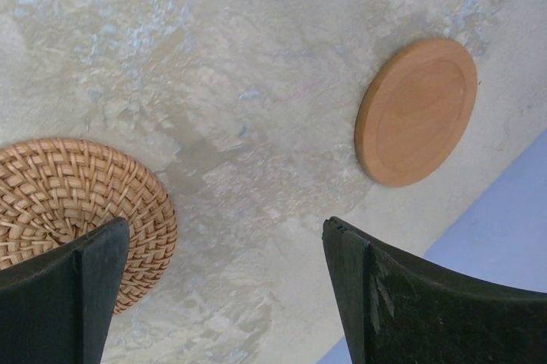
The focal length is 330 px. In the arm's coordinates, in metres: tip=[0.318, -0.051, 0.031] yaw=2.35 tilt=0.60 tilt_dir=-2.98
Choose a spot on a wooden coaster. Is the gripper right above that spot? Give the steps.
Wooden coaster: at (417, 106)
Where the gripper would land: (206, 199)
Error right in the image ≈ 0.128 m
Error up in the image ≈ 0.039 m
Image right, in the arm's axes = (cos(yaw), sin(yaw)) = (cos(2.35), sin(2.35)) = (-0.703, 0.711)
Image up, in the arm's axes = (-sin(yaw), cos(yaw)) = (-0.711, -0.703)
Move = error right · image right + error up · image up = 0.128 · (-0.703, 0.711) + 0.039 · (-0.711, -0.703) = (-0.118, 0.064) m
New position = tip + move = (0.318, -0.051) + (-0.118, 0.064) = (0.200, 0.013) m
Distance to move = √((-0.118)² + 0.064²) = 0.134 m
Lined up (within 0.02 m)? 0.134 ≥ 0.02, so no
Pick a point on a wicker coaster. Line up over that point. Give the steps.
Wicker coaster: at (38, 193)
Where the gripper would land: (206, 199)
Error right in the image ≈ -0.073 m
Error up in the image ≈ 0.019 m
Image right, in the arm's axes = (cos(yaw), sin(yaw)) = (cos(2.35), sin(2.35)) = (-0.703, 0.711)
Image up, in the arm's axes = (-sin(yaw), cos(yaw)) = (-0.711, -0.703)
Move = error right · image right + error up · image up = -0.073 · (-0.703, 0.711) + 0.019 · (-0.711, -0.703) = (0.038, -0.065) m
New position = tip + move = (0.318, -0.051) + (0.038, -0.065) = (0.356, -0.116) m
Distance to move = √(0.038² + (-0.065)²) = 0.075 m
Lined up already (within 0.02 m)? 0.075 ≥ 0.02, so no
